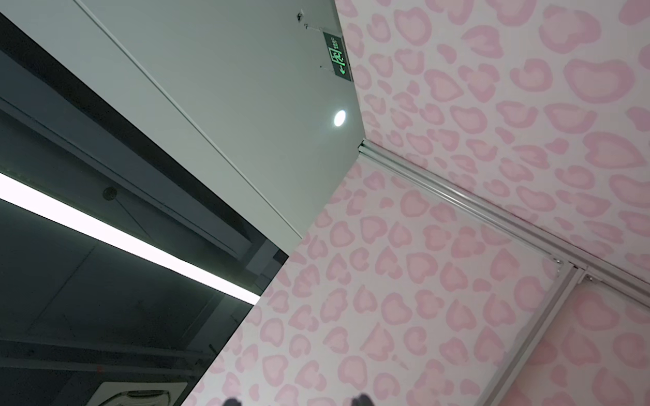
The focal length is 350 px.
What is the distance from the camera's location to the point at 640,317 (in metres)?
0.712

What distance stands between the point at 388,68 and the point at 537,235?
46.2 centimetres

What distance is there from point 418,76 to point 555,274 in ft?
1.591

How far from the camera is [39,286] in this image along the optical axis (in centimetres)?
224.0

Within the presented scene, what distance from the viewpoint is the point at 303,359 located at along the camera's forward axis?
2.788ft

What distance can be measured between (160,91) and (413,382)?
1.554m

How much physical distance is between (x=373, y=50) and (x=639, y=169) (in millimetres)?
453

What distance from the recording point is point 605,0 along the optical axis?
0.401 m

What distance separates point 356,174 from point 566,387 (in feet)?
2.083

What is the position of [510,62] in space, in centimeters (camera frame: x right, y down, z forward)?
(26.0, -18.6, 53.3)

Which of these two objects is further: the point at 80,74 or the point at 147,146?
the point at 147,146

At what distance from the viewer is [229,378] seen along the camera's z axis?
879 millimetres

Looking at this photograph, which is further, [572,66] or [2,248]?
[2,248]

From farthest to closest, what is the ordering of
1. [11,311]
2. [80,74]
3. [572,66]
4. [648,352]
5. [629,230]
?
[11,311]
[80,74]
[648,352]
[629,230]
[572,66]

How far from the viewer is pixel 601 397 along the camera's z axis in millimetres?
679

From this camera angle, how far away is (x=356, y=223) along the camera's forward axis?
955 mm

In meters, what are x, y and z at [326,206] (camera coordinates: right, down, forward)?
(0.000, 0.012, 1.001)

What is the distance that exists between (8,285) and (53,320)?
473 mm

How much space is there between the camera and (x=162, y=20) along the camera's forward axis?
1.490 meters

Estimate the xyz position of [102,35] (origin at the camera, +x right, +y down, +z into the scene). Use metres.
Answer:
(-0.887, -0.622, 1.327)

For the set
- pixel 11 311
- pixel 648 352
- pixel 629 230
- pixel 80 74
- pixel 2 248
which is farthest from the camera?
pixel 11 311

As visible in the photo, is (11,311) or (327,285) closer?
(327,285)

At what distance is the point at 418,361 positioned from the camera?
782 mm
